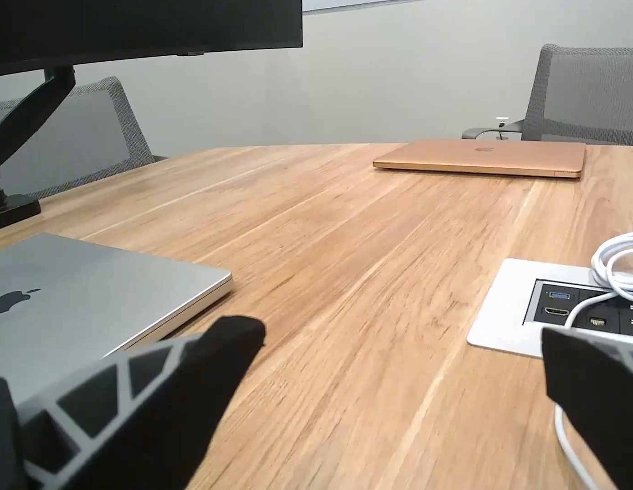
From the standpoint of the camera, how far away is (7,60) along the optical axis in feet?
1.72

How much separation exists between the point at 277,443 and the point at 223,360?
13.6 cm

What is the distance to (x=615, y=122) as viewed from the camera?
3.435 feet

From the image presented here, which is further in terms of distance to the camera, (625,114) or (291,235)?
(625,114)

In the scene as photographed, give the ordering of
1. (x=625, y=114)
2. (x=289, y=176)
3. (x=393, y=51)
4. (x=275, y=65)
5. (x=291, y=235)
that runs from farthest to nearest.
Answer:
(x=275, y=65), (x=393, y=51), (x=625, y=114), (x=289, y=176), (x=291, y=235)

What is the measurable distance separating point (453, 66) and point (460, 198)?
2.00 m

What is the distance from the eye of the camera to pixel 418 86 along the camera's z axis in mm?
2342

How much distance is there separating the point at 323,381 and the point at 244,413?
0.04 meters

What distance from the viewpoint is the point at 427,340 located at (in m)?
0.27

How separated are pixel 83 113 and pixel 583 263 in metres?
1.26

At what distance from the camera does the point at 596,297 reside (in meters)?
0.26

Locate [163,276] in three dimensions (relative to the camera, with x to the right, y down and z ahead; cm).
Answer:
(-12.3, 2.6, 36.9)

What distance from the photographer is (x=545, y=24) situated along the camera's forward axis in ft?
6.22

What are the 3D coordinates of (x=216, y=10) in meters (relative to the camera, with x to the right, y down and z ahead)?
(-0.202, -0.447, 0.828)

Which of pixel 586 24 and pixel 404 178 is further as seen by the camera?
pixel 586 24

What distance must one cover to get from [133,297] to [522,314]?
27.8cm

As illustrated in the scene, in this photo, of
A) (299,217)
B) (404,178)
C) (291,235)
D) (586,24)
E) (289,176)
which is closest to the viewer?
(291,235)

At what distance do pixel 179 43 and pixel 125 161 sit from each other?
605 mm

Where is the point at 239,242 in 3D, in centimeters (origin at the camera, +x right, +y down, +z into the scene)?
(-7.9, -0.2, 46.3)

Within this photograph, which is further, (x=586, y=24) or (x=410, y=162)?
(x=586, y=24)

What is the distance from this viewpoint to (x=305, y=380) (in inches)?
10.01

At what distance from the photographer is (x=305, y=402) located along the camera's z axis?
0.24 metres

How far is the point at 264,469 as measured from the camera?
0.663ft
